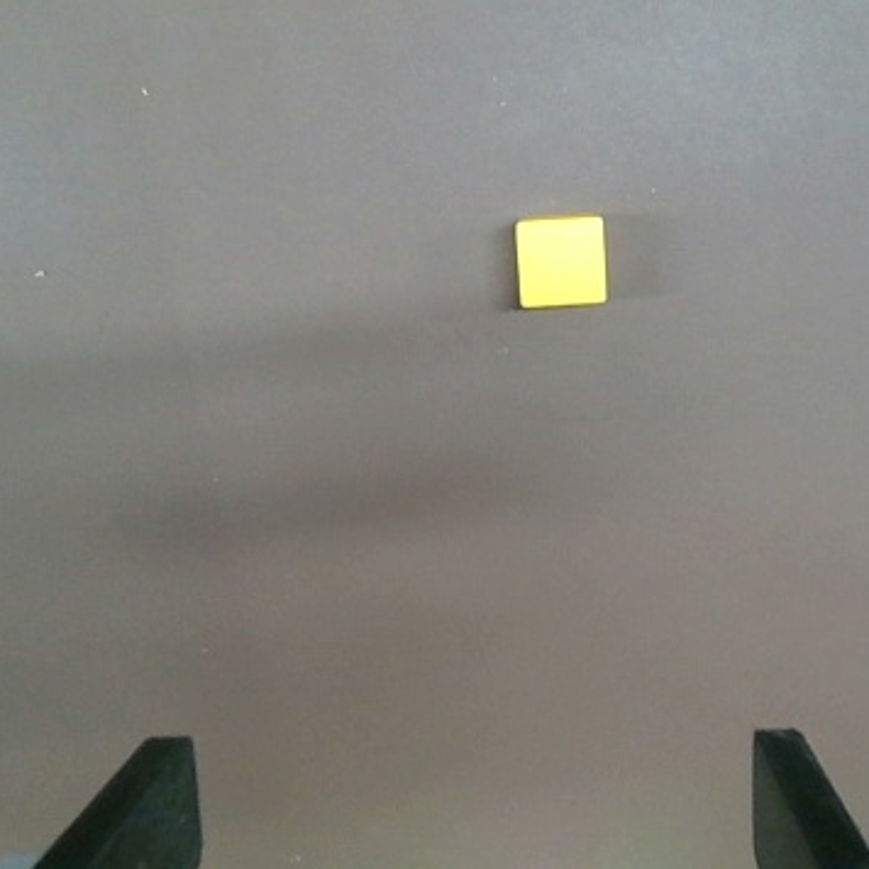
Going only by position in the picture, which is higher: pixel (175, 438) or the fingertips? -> Pixel (175, 438).
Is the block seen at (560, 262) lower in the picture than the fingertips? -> No.
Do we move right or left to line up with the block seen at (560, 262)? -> Right.
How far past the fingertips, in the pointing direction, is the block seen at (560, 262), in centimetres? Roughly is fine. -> ~42 cm.
